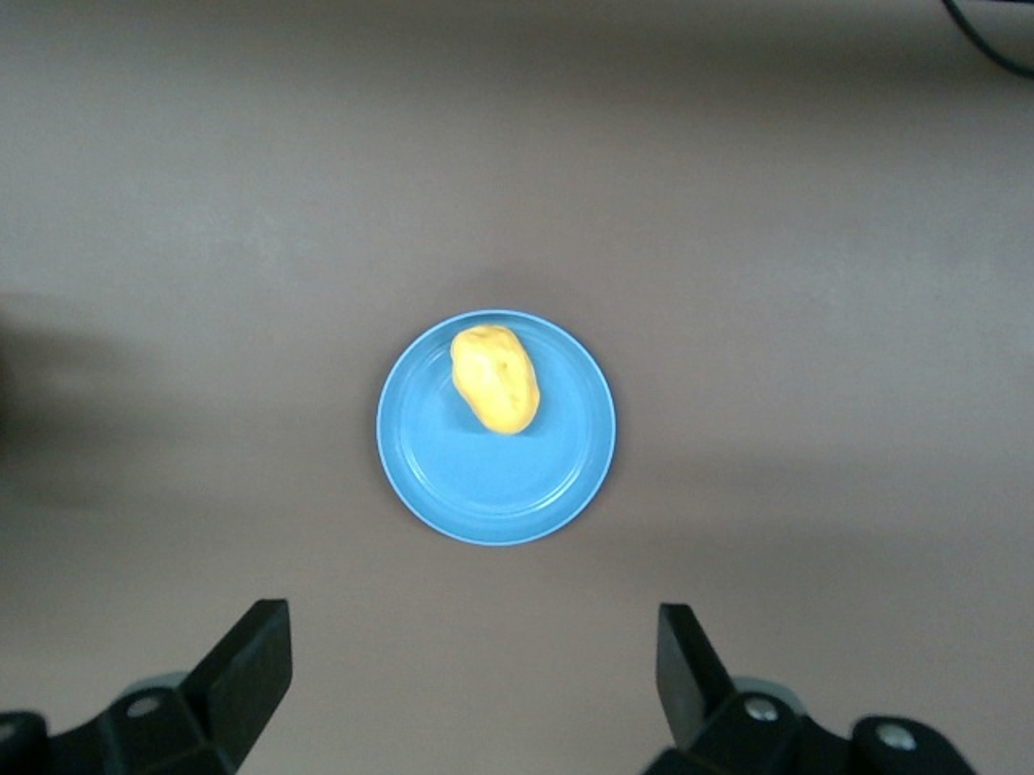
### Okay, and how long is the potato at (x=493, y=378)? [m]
0.089

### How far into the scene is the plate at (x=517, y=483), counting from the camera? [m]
0.540

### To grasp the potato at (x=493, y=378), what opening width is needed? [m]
0.061

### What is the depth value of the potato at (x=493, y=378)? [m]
0.484

